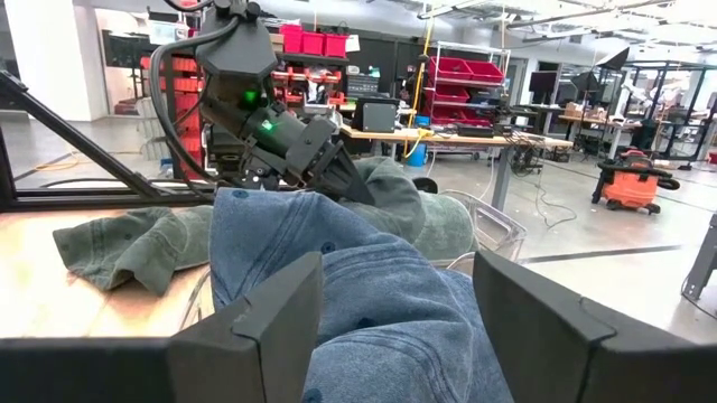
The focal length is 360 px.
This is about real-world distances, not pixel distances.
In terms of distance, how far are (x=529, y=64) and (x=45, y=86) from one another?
6.494 metres

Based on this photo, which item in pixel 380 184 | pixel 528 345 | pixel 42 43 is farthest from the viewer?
pixel 42 43

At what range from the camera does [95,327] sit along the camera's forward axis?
353 mm

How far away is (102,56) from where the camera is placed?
4.666 meters

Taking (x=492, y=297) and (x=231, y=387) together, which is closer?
(x=231, y=387)

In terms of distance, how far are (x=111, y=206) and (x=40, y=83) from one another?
519.0cm

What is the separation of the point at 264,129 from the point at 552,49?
6.252 meters

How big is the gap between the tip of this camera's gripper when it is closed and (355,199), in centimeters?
26.9

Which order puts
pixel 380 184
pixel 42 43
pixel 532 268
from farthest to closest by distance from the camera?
pixel 42 43
pixel 532 268
pixel 380 184

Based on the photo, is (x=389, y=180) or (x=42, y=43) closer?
(x=389, y=180)

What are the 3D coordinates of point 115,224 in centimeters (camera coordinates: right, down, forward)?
(-32.2, 2.8, 47.0)

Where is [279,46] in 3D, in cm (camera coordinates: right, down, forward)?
(-53.8, -102.0, 234.5)

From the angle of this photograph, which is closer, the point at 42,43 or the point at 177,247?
the point at 177,247

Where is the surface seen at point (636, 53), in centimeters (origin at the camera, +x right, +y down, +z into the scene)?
(407.1, -222.8, 531.1)

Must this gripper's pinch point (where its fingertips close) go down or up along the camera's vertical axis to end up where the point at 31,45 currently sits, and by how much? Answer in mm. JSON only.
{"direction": "up", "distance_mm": 1856}

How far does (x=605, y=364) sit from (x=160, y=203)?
746mm

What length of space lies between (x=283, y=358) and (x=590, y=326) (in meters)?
0.056

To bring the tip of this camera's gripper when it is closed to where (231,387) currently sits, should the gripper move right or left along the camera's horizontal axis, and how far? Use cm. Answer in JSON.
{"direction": "left", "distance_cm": 2.9}

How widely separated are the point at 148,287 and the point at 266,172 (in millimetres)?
187

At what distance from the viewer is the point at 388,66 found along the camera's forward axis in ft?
15.843

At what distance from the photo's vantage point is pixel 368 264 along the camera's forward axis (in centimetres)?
20.4

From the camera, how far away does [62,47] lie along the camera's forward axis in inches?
168.22

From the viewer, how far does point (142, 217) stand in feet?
1.605

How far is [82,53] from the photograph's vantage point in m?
4.392

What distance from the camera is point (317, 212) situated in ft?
0.723

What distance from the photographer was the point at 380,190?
383 millimetres

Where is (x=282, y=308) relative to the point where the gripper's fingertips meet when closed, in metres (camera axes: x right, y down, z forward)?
(-0.026, 0.002, -0.039)
